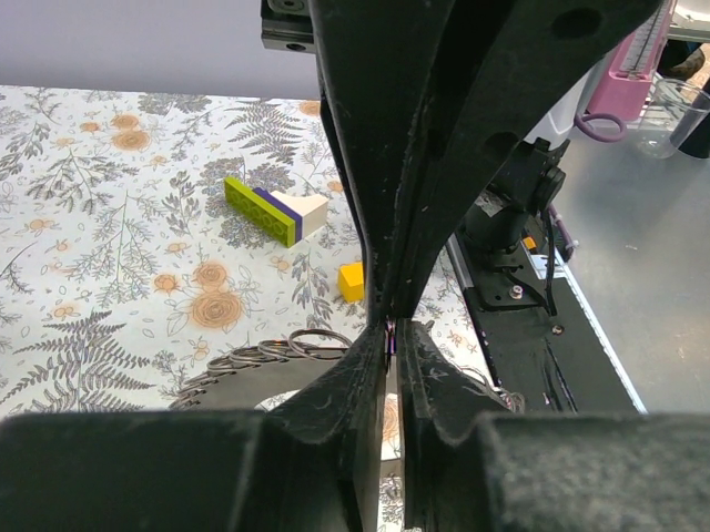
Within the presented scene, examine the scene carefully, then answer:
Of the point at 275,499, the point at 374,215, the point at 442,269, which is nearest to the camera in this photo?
the point at 275,499

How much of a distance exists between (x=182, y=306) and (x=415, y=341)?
1.182 ft

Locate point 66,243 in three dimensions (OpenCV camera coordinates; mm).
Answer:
(-270, -21, 472)

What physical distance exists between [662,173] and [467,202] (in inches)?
28.15

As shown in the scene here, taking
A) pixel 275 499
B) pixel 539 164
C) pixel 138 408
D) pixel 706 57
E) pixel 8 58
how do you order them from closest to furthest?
pixel 275 499 → pixel 138 408 → pixel 539 164 → pixel 8 58 → pixel 706 57

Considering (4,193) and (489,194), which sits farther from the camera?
(4,193)

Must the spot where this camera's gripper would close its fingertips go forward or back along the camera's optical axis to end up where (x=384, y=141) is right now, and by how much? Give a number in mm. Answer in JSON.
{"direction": "back", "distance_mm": 51}

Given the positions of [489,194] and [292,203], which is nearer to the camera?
[489,194]

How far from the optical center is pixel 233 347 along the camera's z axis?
41.2cm

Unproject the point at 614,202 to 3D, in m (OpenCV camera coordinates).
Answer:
(0.347, -0.086, 0.609)

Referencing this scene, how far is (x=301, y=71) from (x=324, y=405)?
69.5 centimetres

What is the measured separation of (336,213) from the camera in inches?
21.19

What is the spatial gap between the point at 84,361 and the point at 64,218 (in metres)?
0.174

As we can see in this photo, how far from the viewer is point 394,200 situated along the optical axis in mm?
112

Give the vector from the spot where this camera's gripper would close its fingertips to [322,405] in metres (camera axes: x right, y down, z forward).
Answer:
(-0.017, 0.003, -0.068)

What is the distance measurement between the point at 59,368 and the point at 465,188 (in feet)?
1.267

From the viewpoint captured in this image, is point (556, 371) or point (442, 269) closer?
point (556, 371)

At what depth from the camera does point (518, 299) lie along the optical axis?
0.467 m

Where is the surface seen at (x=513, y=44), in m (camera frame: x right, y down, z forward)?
(0.025, -0.035, 0.074)

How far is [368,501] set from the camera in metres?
0.095

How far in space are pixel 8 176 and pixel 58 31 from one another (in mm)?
223

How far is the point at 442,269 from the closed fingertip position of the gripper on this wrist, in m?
0.357

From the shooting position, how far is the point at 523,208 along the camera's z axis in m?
0.429

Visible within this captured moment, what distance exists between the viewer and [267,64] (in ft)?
2.269

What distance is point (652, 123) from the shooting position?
0.769 meters

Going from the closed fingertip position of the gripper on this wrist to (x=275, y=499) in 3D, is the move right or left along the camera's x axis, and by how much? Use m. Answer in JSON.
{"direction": "left", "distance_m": 0.018}

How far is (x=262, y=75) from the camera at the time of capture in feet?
2.288
